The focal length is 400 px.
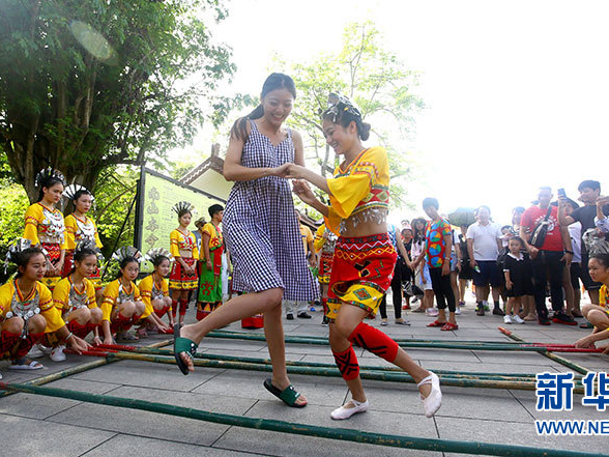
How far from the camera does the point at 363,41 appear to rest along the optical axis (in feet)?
68.6

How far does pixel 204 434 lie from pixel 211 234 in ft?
14.5

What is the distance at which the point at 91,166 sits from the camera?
9230 mm

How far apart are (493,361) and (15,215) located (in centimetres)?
1460

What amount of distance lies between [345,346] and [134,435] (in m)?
1.15

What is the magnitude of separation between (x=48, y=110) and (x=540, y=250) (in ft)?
31.2

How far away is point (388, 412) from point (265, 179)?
4.98 feet

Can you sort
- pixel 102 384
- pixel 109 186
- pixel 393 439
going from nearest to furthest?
pixel 393 439 < pixel 102 384 < pixel 109 186

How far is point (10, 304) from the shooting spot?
2.98 metres

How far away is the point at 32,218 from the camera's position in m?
3.82

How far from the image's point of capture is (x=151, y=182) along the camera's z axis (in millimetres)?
7109

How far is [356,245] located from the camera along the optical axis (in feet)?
7.42

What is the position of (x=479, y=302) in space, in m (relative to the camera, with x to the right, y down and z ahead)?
(3.45, 1.46, 8.16)

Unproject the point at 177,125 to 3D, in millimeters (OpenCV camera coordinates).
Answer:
(-3265, -2629, 10130)

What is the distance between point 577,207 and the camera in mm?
6788

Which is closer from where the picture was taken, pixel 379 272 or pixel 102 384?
pixel 379 272

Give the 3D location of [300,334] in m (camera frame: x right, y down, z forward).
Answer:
(-0.06, 1.39, 5.27)

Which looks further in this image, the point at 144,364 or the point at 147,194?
the point at 147,194

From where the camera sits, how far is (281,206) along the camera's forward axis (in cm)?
243

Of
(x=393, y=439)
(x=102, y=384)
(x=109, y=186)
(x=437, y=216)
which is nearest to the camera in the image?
(x=393, y=439)

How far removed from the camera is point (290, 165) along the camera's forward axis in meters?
2.14

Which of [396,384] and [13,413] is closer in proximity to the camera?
[13,413]

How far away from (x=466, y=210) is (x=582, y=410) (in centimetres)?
719
